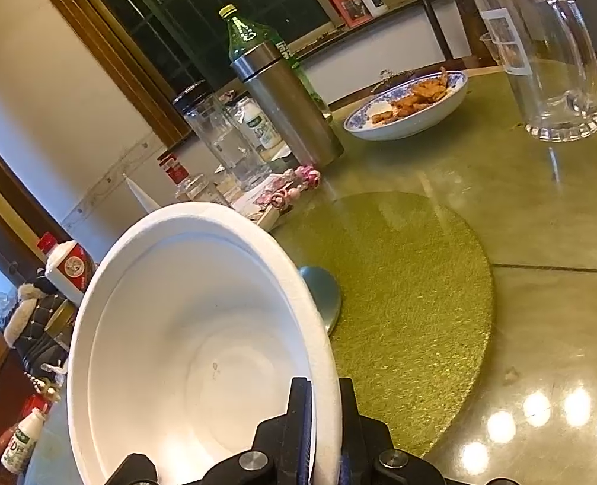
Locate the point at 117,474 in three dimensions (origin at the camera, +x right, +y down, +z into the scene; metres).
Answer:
(-0.085, 0.101, 0.126)

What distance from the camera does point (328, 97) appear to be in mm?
1516

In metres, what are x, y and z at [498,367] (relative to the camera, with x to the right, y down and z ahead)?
(0.110, 0.066, 0.169)

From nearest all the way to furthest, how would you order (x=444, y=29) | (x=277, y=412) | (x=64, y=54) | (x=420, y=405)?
(x=277, y=412) < (x=420, y=405) < (x=444, y=29) < (x=64, y=54)

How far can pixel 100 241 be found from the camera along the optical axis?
1881 mm

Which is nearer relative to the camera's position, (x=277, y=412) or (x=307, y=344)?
(x=307, y=344)

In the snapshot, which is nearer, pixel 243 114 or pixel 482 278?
pixel 482 278

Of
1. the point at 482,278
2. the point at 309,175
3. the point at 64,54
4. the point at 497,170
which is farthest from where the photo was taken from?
the point at 64,54

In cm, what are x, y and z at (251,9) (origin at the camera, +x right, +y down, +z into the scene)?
(-22.9, -110.5, 145.3)

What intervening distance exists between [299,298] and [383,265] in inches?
7.15

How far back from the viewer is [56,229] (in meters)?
1.57

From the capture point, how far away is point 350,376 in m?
0.20

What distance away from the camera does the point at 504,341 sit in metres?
0.18

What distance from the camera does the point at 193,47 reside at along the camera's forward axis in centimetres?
154.1

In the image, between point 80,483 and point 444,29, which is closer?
point 80,483

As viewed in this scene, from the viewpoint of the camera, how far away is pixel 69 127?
154.3cm

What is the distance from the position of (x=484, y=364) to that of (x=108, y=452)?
0.670ft

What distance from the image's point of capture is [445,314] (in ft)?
0.66

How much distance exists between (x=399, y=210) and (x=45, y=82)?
192.8 centimetres

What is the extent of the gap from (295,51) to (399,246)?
1.50m

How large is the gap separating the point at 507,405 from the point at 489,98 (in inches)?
16.24

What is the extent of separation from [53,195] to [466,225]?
214.7 centimetres

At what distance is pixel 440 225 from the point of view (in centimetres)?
26.7
